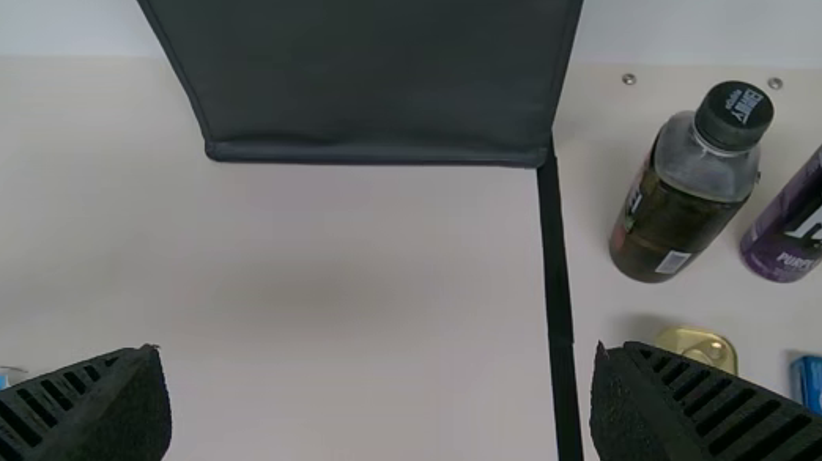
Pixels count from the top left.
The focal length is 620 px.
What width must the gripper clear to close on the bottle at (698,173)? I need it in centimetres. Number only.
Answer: 6.6
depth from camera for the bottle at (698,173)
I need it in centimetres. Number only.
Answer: 38.5
